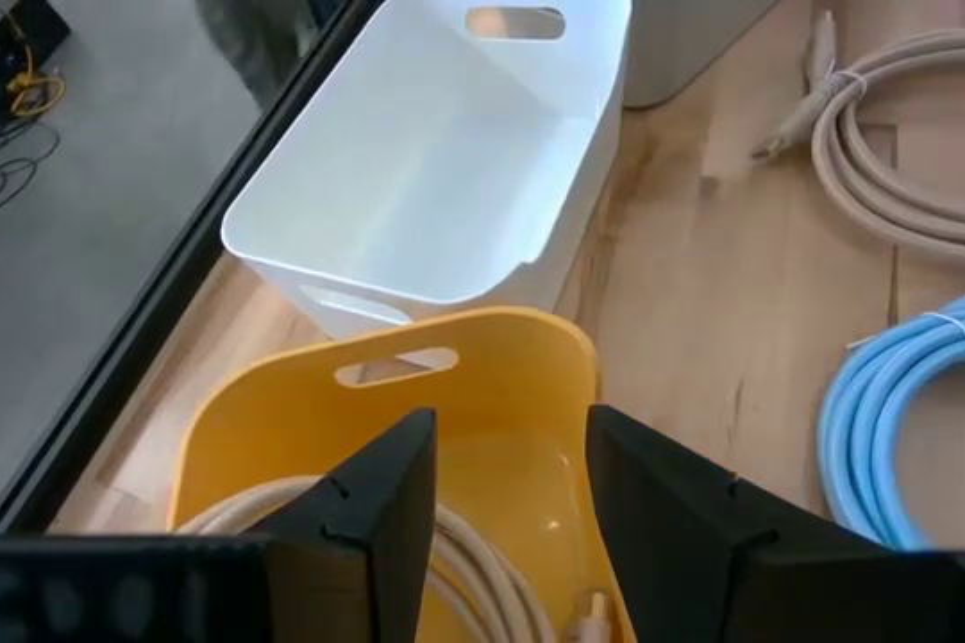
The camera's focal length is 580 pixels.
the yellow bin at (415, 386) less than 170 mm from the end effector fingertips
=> yes
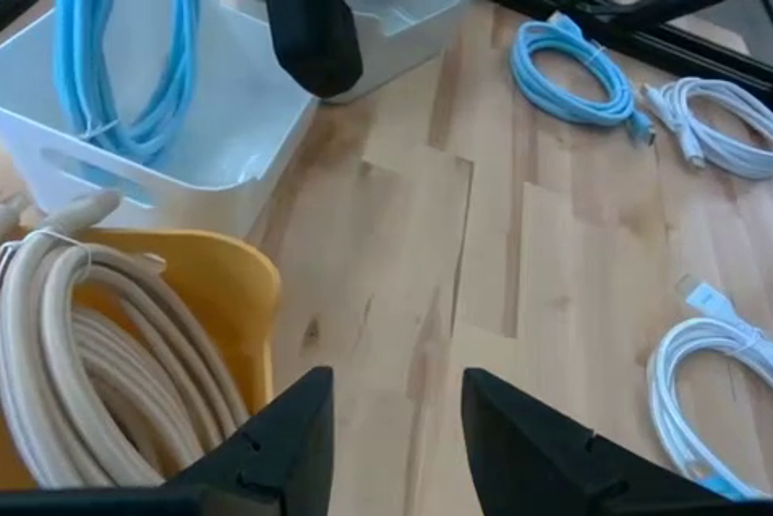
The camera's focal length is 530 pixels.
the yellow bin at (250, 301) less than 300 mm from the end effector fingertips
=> yes
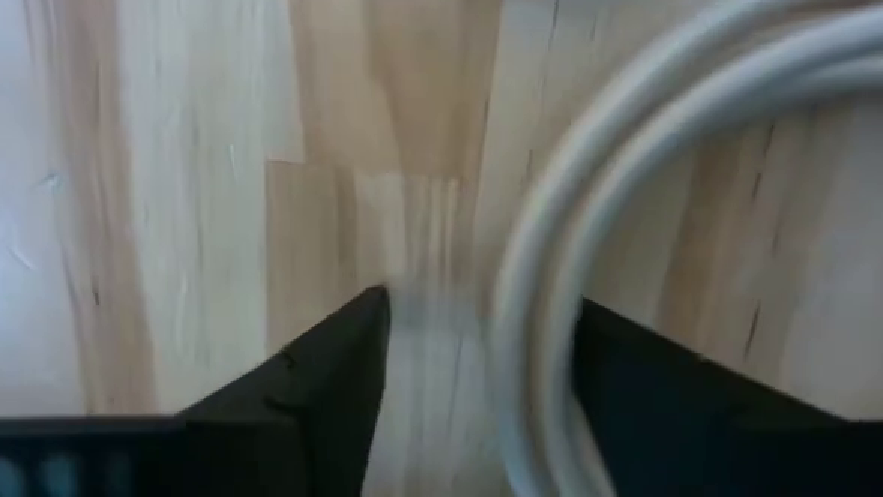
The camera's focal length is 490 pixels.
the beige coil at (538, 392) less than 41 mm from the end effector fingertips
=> yes
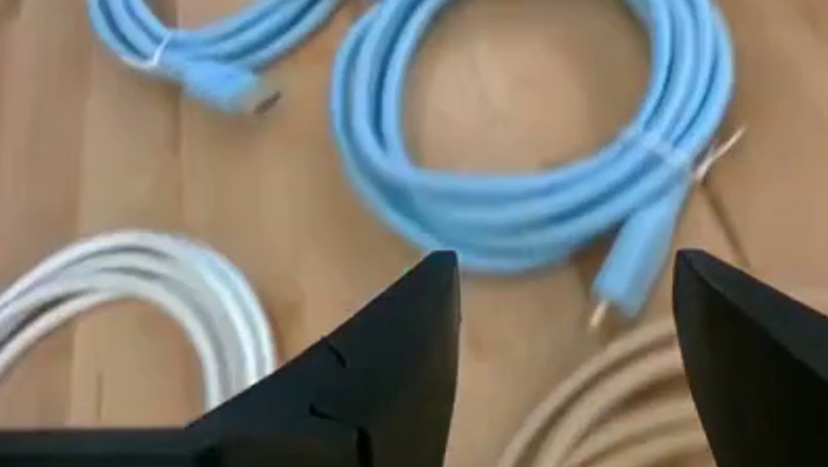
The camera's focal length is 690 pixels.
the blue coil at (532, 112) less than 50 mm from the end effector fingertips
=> no
